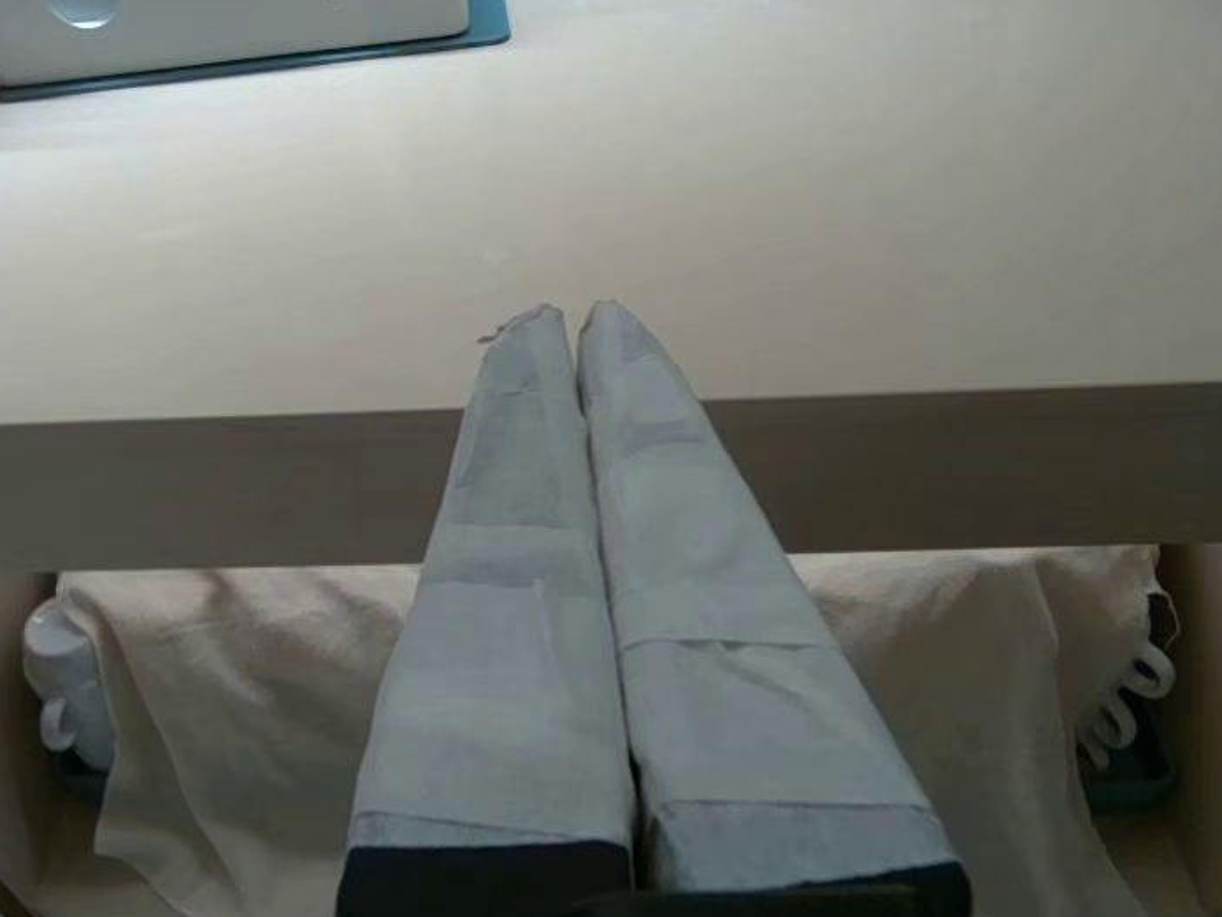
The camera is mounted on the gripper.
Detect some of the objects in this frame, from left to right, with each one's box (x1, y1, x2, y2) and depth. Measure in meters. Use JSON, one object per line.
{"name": "white mug", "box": [1076, 692, 1138, 771], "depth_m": 0.780}
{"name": "blue tray", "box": [1082, 696, 1178, 813], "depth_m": 0.791}
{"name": "white mug", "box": [1122, 641, 1176, 699], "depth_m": 0.756}

